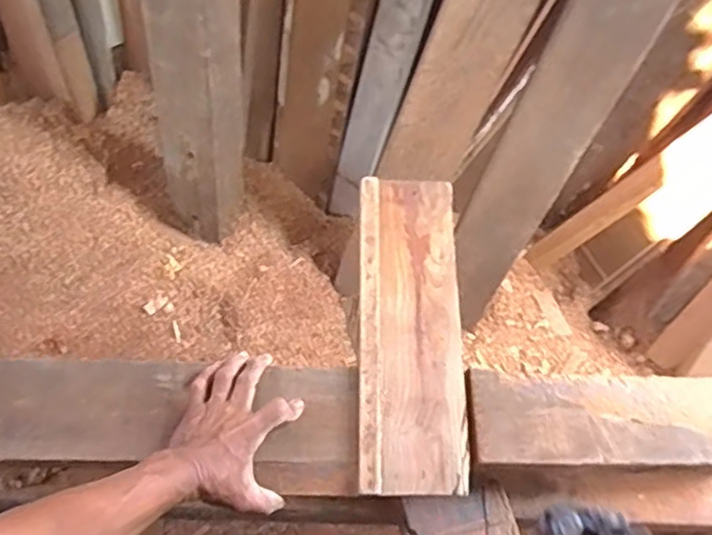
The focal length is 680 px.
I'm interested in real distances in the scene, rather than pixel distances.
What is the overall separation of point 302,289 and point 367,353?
491mm

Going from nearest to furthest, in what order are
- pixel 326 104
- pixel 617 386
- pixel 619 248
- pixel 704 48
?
pixel 617 386, pixel 704 48, pixel 326 104, pixel 619 248

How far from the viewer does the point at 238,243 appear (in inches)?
48.07

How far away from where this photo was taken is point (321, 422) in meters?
0.740

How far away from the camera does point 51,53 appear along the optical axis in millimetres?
1119

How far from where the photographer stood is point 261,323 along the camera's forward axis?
1193mm

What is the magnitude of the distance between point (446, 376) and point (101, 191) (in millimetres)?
695

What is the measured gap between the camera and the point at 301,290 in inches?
48.84

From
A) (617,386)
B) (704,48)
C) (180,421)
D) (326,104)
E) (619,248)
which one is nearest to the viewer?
(180,421)

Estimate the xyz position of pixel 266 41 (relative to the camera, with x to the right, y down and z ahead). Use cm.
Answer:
(-15.0, -37.9, 113.5)

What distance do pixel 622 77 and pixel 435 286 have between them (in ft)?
1.348

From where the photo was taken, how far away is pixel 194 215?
123.9 centimetres

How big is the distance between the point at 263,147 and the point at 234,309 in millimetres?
322

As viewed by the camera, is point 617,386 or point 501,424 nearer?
point 501,424

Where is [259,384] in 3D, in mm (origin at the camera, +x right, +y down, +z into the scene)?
(-106, 129, 749)

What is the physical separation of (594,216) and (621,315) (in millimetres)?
262

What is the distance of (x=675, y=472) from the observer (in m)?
0.839

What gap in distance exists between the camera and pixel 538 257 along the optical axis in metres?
1.397

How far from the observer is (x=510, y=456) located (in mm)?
737

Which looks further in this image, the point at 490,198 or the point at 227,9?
the point at 490,198

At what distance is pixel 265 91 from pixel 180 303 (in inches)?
15.79

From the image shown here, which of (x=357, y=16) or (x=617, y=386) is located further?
(x=357, y=16)

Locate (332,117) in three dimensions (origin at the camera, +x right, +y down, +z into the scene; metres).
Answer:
(-0.042, -0.266, 1.203)
